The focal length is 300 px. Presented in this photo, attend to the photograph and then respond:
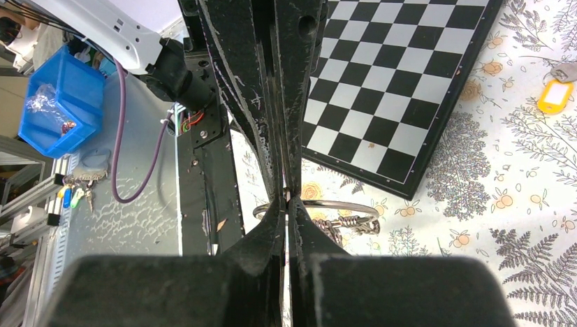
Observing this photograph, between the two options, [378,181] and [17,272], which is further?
[17,272]

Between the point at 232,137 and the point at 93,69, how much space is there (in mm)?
561

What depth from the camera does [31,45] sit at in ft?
3.799

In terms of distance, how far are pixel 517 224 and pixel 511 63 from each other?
0.633 feet

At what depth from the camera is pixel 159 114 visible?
660 millimetres

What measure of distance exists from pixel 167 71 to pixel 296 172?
1.375ft

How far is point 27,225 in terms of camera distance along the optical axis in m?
0.746

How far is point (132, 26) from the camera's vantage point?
430 mm

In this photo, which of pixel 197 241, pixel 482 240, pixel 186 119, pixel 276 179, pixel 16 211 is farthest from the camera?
pixel 16 211

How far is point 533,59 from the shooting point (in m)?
0.347

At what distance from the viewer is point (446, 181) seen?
347 mm

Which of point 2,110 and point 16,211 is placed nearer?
point 16,211

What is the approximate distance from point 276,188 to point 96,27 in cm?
40.0

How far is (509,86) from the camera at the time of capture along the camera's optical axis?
349 mm

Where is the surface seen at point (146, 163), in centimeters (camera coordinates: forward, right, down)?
(62.5, -29.5, 0.1)

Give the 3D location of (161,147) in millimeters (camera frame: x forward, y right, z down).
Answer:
(621, -262, -33)

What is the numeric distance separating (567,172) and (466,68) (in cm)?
15.3

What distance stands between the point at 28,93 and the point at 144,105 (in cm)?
34.0

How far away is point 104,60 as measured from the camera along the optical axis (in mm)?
840

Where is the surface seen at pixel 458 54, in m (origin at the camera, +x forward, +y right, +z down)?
(0.371, 0.211, -0.135)

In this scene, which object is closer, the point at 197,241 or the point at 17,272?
the point at 197,241

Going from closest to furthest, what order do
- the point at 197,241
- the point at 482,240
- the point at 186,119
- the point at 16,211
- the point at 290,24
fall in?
the point at 290,24, the point at 482,240, the point at 197,241, the point at 186,119, the point at 16,211

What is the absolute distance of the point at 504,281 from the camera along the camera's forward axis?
11.50 inches
